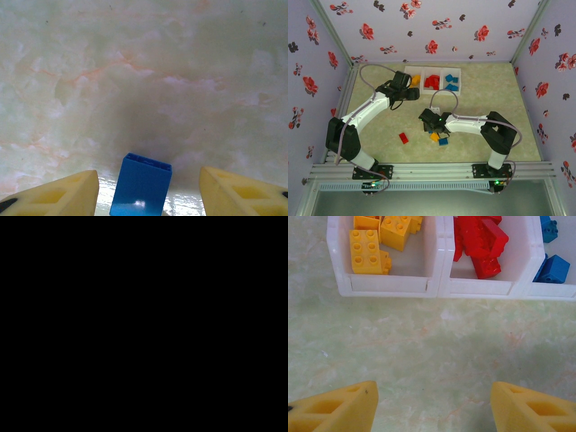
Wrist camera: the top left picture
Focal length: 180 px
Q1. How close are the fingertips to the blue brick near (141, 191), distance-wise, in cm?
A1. 2.2 centimeters

